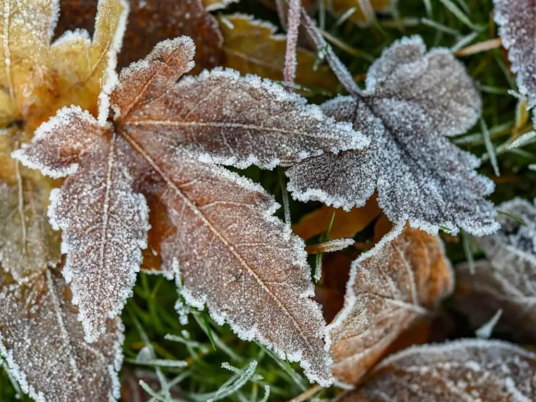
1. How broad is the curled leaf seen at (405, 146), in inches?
1.3
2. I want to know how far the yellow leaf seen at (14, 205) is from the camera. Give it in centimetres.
17.3
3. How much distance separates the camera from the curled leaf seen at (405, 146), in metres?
0.173
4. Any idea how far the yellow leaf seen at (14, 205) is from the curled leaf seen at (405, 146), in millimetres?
70
